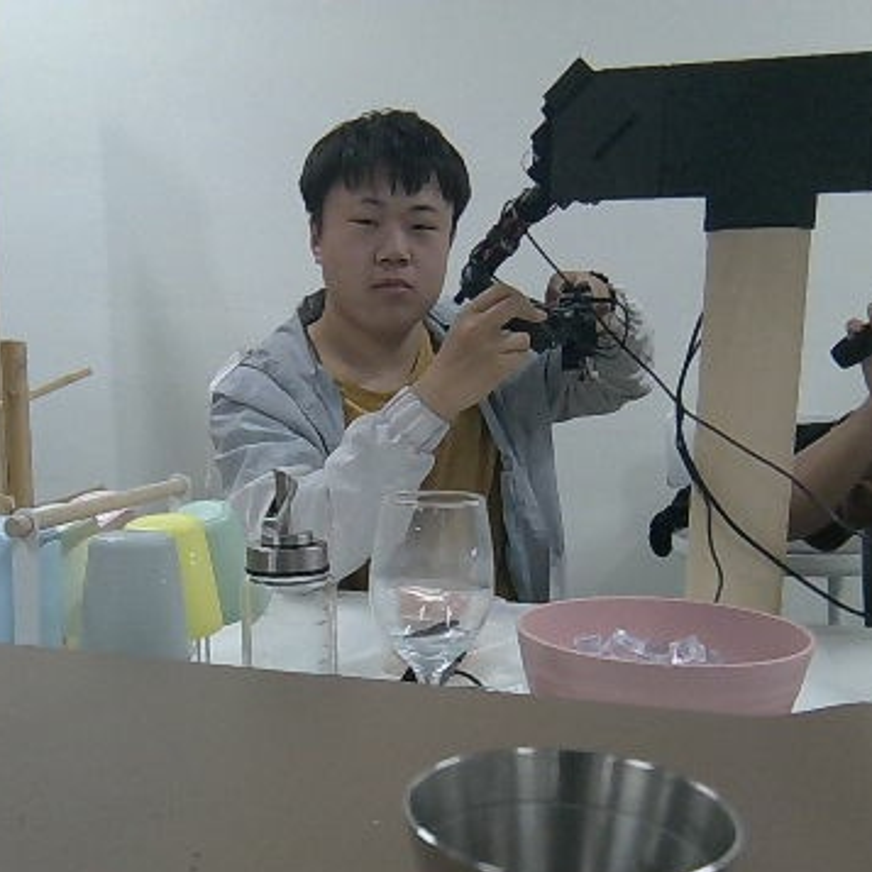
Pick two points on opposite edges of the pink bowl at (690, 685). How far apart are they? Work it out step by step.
True span ≈ 18.0 cm
Edge pixels: (518, 641), (807, 664)
Span in the image = sqrt((807 - 518)^2 + (664 - 641)^2) = 290 px
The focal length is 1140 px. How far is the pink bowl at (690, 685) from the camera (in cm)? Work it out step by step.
Distance from the camera = focal length * true span / span in the image = 1140 * 18.0 / 290 = 70.8 cm
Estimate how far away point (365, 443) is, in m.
1.209
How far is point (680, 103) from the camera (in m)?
1.067
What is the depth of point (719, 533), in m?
1.123
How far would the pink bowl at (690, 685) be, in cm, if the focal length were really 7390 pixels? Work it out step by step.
Distance from the camera = focal length * true span / span in the image = 7390 * 18.0 / 290 = 458.7 cm
